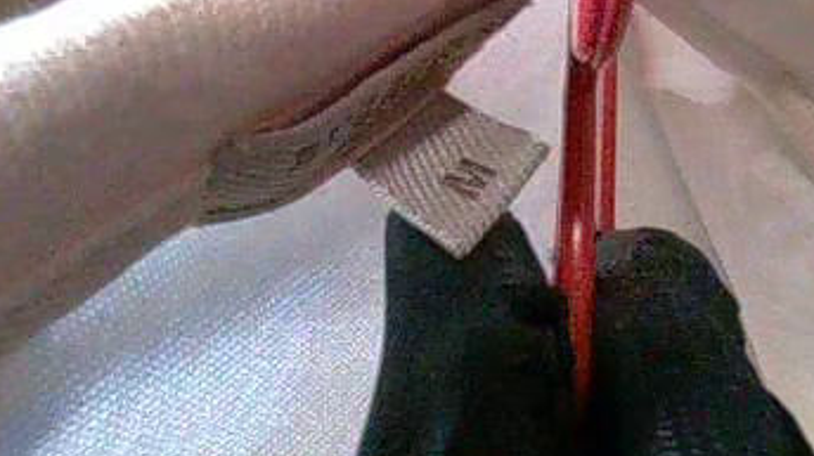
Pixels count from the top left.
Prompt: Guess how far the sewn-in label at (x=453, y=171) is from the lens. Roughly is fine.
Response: Around 3 in.

